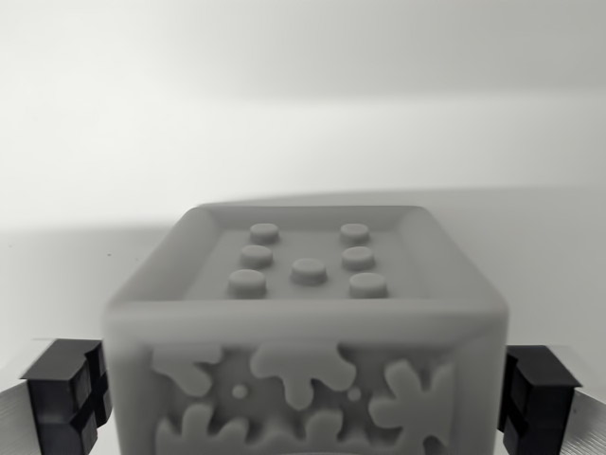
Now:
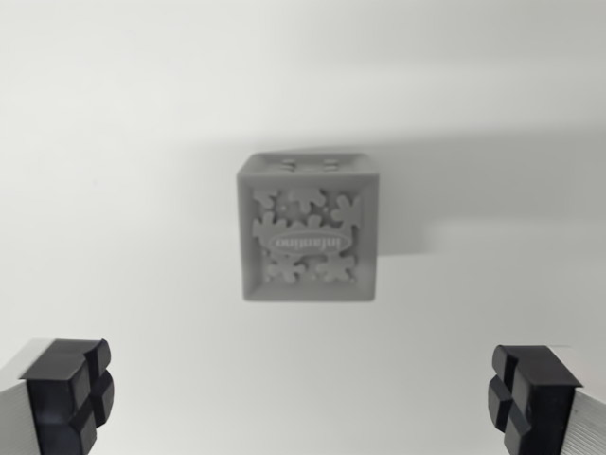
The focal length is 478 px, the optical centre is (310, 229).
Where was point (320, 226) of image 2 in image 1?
[339, 438]
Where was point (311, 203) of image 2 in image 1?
[313, 382]
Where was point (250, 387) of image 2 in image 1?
out of view
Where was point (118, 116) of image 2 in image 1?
out of view
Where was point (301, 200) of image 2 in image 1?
[287, 377]
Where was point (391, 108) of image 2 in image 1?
[483, 116]
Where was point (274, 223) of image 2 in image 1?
[212, 431]
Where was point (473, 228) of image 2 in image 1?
out of view
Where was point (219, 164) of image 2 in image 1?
[123, 229]
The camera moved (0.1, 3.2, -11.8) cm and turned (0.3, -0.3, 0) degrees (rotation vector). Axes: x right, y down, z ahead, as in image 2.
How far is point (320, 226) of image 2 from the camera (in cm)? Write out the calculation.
Same point in image 1: (339, 438)
Lens distortion: small
Corrected for the turn = (339, 438) rotated by (-0.3, 0.3, 0) degrees = (342, 441)
Shift in y = 441 - 226 = 215 px
Pixels from centre = 441 - 229 = 212 px
Depth = (focal length * move down - pixels from centre * move ahead) / shift = (478 * 3.2 - 212 * (-11.8)) / 215 = (1529.6 - (-2501.6)) / 215 = 4031.2 / 215 = 18.7 cm
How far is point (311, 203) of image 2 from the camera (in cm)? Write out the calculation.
Same point in image 1: (313, 382)
Lens distortion: small
Corrected for the turn = (313, 382) rotated by (-0.3, 0.3, 0) degrees = (316, 385)
Shift in y = 385 - 203 = 182 px
Pixels from centre = 385 - 229 = 156 px
Depth = (focal length * move down - pixels from centre * move ahead) / shift = (478 * 3.2 - 156 * (-11.8)) / 182 = (1529.6 - (-1840.8)) / 182 = 3370.4 / 182 = 18.5 cm
